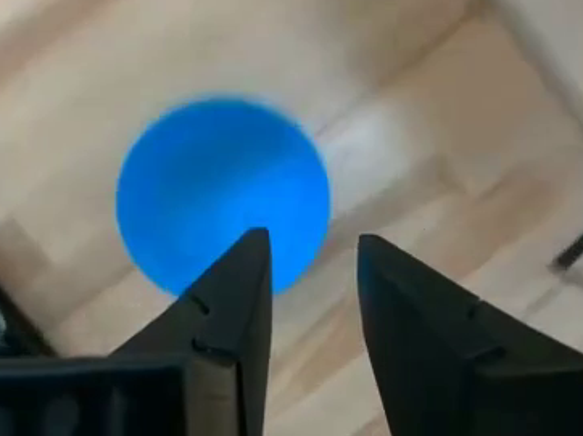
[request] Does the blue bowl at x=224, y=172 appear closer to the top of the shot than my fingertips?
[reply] Yes.
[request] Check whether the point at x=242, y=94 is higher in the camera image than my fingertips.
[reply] Yes.
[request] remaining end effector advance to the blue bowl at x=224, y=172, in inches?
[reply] 8.3 inches ahead.
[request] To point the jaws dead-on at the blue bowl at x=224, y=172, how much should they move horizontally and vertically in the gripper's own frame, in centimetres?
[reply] The gripper should go 4.2 centimetres left and 6.2 centimetres down.
